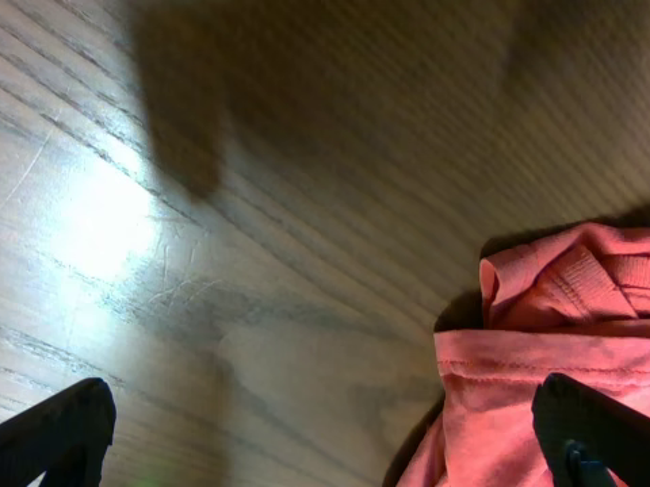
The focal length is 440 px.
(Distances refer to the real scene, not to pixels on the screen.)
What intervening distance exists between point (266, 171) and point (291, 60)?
3.4 cm

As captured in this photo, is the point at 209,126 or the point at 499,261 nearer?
the point at 209,126

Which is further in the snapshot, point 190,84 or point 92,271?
point 92,271

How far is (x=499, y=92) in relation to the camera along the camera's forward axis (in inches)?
5.50

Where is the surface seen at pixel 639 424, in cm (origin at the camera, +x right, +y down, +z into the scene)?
(5.0, 2.9, 6.9)

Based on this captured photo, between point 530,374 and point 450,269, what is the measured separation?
0.047 meters

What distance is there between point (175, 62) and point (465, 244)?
0.115 m

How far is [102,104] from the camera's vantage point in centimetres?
12.3

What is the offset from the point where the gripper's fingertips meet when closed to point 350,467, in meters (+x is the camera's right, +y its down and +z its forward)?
(0.013, 0.076, 0.120)

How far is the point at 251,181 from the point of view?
0.461 feet

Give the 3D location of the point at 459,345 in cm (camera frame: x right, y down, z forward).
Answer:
(5.2, 4.0, 17.0)

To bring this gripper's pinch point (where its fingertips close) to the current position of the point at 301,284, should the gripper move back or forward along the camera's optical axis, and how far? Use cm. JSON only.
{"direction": "forward", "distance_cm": 6.6}

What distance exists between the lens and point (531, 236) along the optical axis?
16.8 centimetres

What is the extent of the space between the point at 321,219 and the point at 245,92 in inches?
1.89

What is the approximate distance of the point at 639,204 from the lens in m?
0.170

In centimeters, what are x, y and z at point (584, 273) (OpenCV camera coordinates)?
(9.6, 1.1, 16.2)

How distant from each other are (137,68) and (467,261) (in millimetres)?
129

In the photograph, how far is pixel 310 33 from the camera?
0.123 meters

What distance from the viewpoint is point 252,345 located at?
0.171 metres

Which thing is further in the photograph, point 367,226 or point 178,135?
point 367,226

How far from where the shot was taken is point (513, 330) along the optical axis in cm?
16.5

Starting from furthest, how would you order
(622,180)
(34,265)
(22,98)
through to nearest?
(622,180) > (34,265) > (22,98)

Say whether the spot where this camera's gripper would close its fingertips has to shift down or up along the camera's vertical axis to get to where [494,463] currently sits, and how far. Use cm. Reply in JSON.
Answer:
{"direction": "down", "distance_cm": 5.3}

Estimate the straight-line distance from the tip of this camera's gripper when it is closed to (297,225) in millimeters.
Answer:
69

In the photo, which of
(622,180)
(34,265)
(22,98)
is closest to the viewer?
(22,98)

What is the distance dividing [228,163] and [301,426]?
0.124 meters

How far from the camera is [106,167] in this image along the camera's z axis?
131 millimetres
